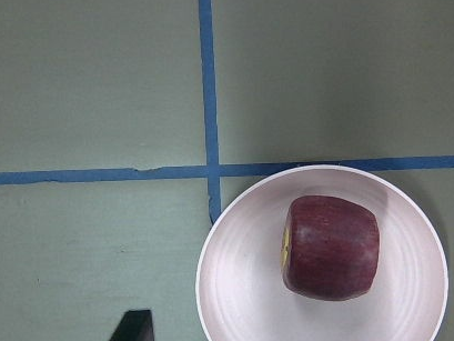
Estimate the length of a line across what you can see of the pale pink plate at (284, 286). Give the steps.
Physical size ≈ 19.8 cm
Edges: (195, 286), (447, 286)
Apparent size = 447 − 195 = 252 px
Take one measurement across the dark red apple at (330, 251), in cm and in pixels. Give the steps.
Physical size ≈ 7.4 cm
Edges: (326, 300), (335, 196)
Apparent size = √((335 − 326)² + (300 − 196)²) = 104 px
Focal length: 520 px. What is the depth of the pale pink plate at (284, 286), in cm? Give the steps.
Distance from the camera = focal length × physical size / apparent size = 520 × 19.8 / 252 = 40.9 cm
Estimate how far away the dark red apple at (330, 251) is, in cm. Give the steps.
Distance from the camera = focal length × physical size / apparent size = 520 × 7.4 / 104 = 37.0 cm
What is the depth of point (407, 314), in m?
0.429
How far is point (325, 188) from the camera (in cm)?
40.6
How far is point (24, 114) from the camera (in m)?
0.410
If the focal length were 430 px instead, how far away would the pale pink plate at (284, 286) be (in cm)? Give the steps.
Distance from the camera = focal length × physical size / apparent size = 430 × 19.8 / 252 = 33.8 cm
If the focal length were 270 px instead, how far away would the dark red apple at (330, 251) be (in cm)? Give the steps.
Distance from the camera = focal length × physical size / apparent size = 270 × 7.4 / 104 = 19.2 cm
